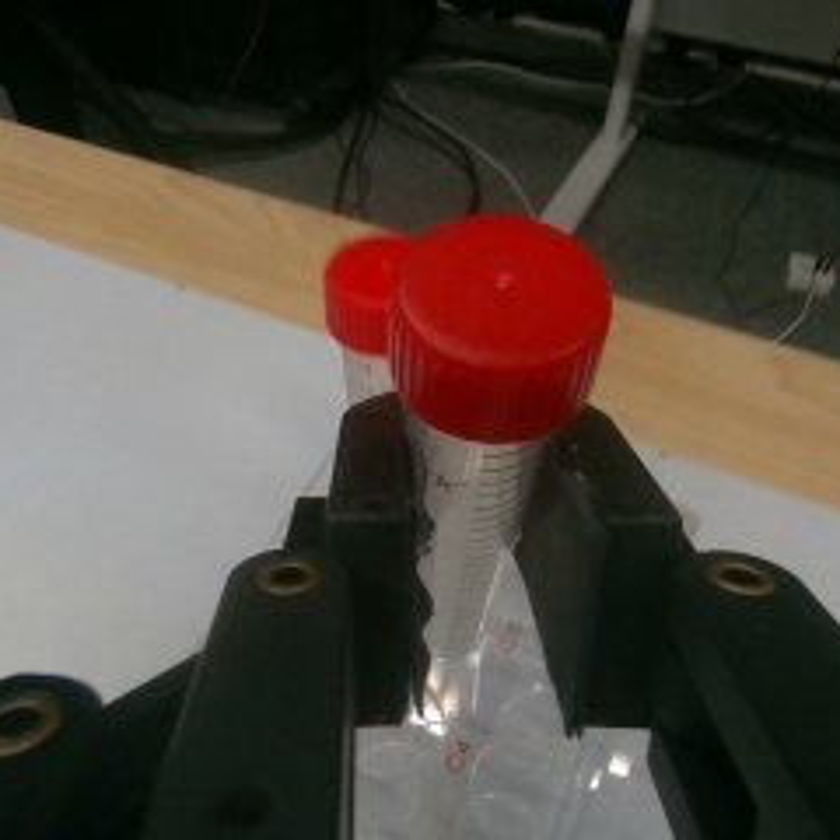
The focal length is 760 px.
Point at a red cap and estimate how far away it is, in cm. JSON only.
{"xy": [502, 309], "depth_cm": 5.8}
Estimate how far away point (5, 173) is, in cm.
41.2
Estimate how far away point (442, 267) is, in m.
0.061
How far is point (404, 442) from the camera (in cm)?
8.4
